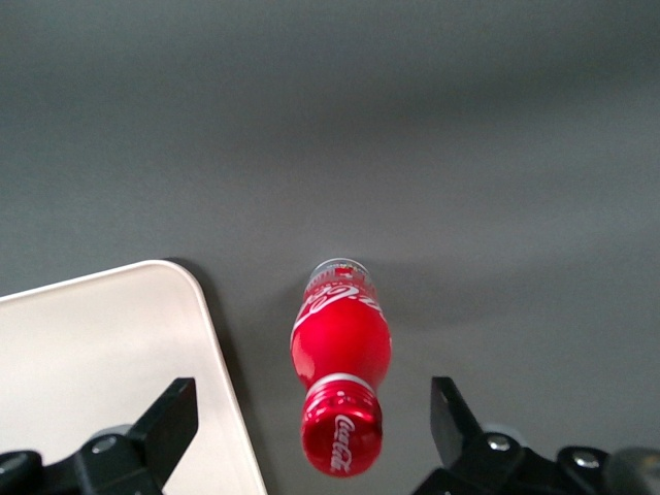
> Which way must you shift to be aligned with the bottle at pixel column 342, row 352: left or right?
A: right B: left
A: right
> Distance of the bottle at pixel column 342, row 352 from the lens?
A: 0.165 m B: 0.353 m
A: 0.165 m
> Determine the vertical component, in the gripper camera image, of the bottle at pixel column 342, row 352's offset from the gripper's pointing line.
0.009 m up
